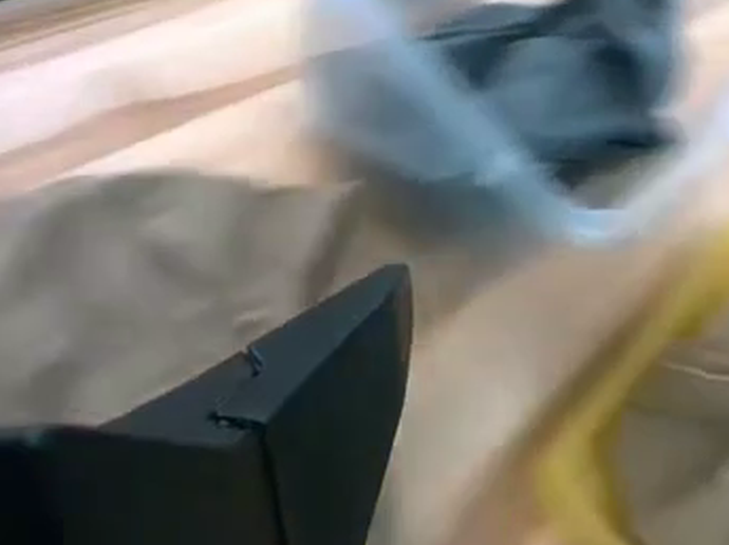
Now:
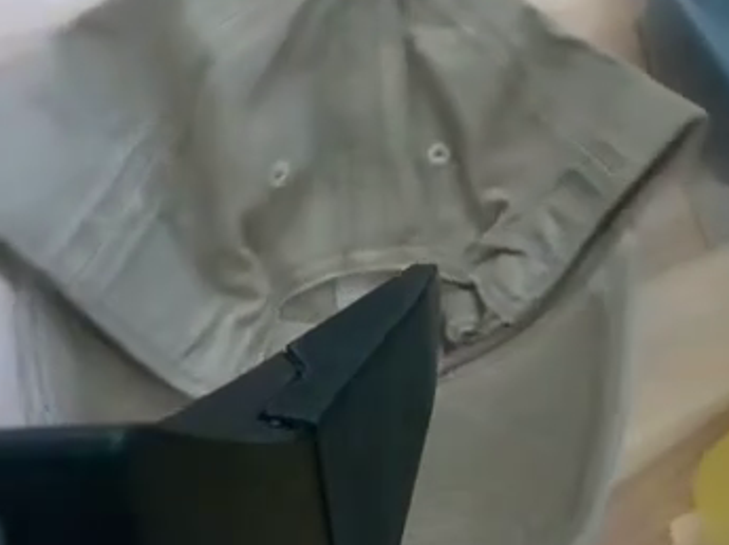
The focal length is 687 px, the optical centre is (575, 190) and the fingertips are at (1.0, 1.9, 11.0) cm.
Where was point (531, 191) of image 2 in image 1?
[280, 307]
